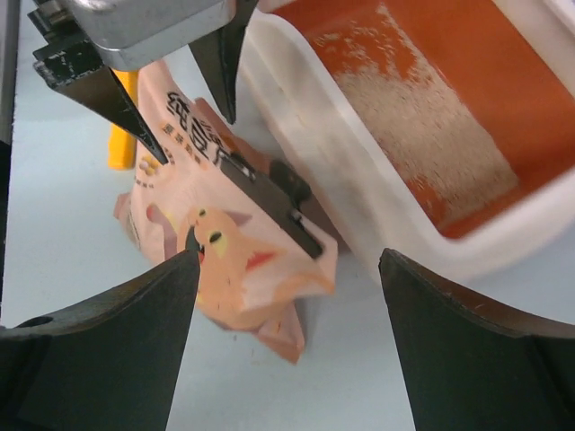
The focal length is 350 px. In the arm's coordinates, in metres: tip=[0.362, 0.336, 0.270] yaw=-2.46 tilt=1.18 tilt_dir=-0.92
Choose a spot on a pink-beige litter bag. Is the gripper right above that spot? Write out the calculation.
Pink-beige litter bag: pixel (182, 206)
Going straight down, the gripper lands at: (277, 286)
Error right in the image ≈ -0.081 m
Error up in the image ≈ 0.068 m
Image right, in the arm's axes = (cos(yaw), sin(yaw)) = (cos(-2.46), sin(-2.46)) = (-0.777, -0.630)
Image up, in the arm's axes = (-sin(yaw), cos(yaw)) = (0.630, -0.777)
Move = error right · image right + error up · image up = -0.081 · (-0.777, -0.630) + 0.068 · (0.630, -0.777) = (0.106, -0.002) m
New position = tip + move = (0.362, 0.336) + (0.106, -0.002) = (0.468, 0.334) m
Length of the move = √(0.106² + (-0.002)²) = 0.106 m
Lined up (within 0.02 m)? 0.106 ≥ 0.02, so no
